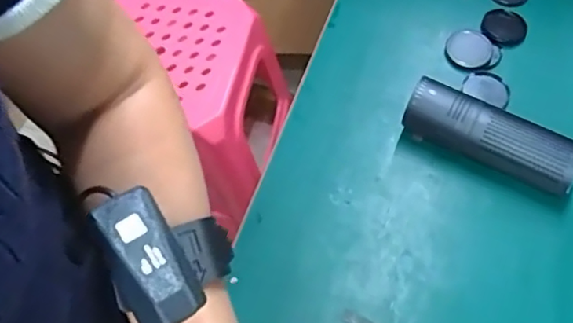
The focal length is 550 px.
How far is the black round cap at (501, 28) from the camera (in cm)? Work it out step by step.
Endpoints: (480, 28), (527, 28)
Physical size ≈ 5.5 cm
Size in the image = 527 − 480 = 47 px
Distance = focal length × physical size ÷ size in the image = 550 × 5.5 ÷ 47 = 64.4 cm
